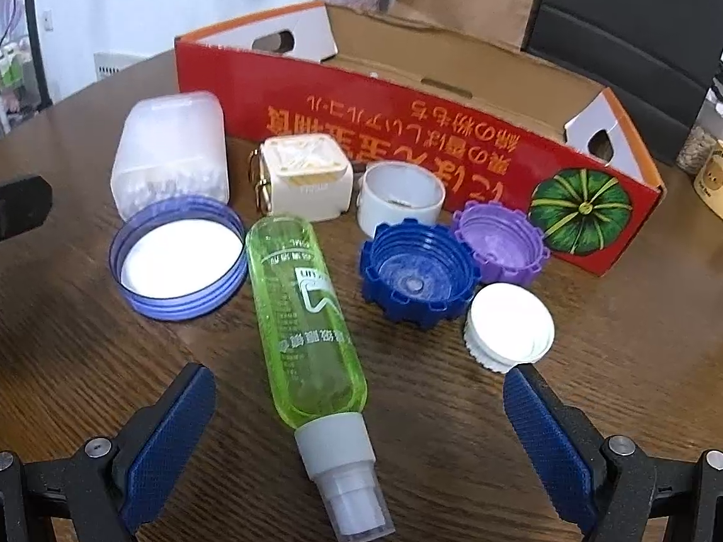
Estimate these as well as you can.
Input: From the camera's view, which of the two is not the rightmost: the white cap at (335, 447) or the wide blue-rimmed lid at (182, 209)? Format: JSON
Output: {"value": "the wide blue-rimmed lid"}
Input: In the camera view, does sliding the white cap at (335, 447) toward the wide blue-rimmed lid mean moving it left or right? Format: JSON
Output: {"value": "left"}
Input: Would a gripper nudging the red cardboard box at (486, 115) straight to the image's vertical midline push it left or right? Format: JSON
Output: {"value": "left"}
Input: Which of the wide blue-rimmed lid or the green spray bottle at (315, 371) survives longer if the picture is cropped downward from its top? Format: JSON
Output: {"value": "the green spray bottle"}
